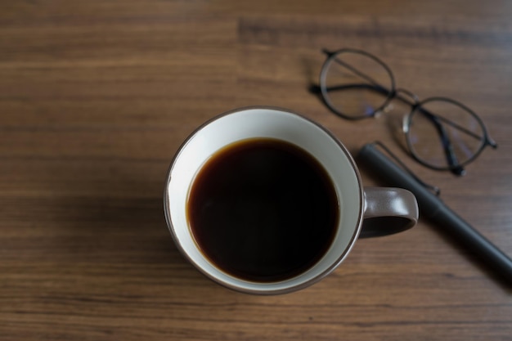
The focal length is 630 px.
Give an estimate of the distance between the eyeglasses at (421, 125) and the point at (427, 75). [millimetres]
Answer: 34 mm
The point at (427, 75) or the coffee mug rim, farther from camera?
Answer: The point at (427, 75)
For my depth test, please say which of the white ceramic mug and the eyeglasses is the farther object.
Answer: The eyeglasses
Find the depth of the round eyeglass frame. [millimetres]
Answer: 383 mm
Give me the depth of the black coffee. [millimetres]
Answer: 335 mm
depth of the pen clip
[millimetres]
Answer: 365 mm
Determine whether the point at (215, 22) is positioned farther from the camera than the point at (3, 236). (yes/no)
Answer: Yes
